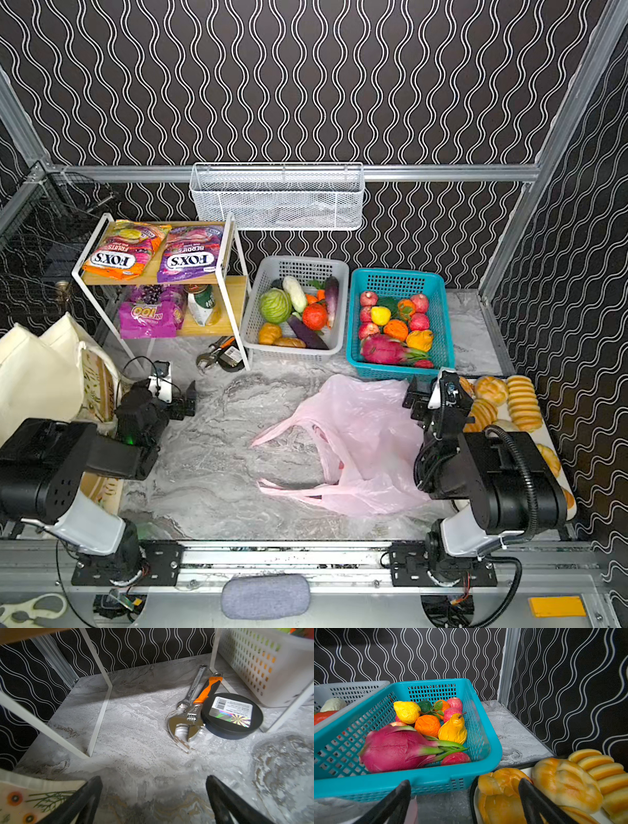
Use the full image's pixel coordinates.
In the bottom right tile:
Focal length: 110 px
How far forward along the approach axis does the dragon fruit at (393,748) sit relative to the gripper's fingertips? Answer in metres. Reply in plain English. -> In the pointing direction, the distance still to close between the jaws and the dragon fruit at (393,748) is 0.078 m.
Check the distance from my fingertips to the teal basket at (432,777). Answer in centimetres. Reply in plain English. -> The gap from the gripper tips to the teal basket at (432,777) is around 3.3 cm.
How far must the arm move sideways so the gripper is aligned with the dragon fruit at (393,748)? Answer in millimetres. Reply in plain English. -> I need to move sideways to line up with the dragon fruit at (393,748), and the move is 111 mm left.
